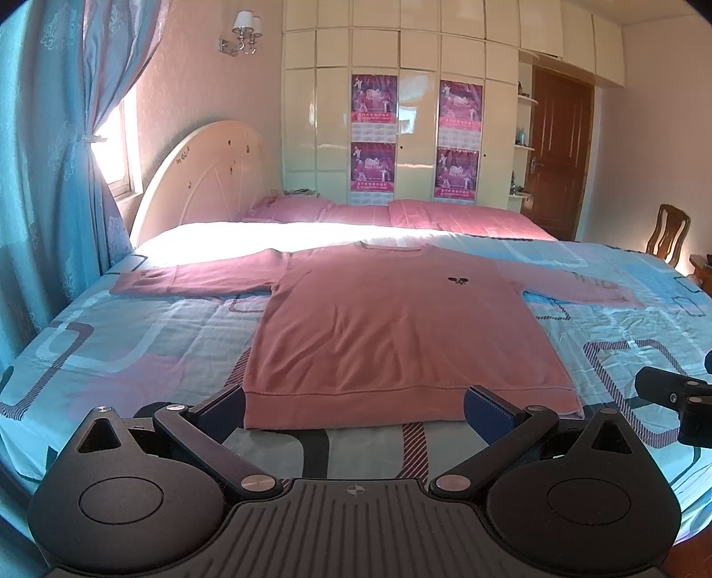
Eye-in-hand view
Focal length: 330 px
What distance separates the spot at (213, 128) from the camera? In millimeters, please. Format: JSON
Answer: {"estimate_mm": 1364}
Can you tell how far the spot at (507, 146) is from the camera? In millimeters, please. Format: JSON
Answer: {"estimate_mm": 2627}
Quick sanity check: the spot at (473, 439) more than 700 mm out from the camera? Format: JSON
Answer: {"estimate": false}
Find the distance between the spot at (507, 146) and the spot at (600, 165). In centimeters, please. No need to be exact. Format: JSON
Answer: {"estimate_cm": 144}
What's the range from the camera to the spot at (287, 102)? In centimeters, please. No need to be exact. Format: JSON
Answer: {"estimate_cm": 245}
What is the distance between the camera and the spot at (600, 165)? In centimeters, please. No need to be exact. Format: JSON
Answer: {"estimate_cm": 285}
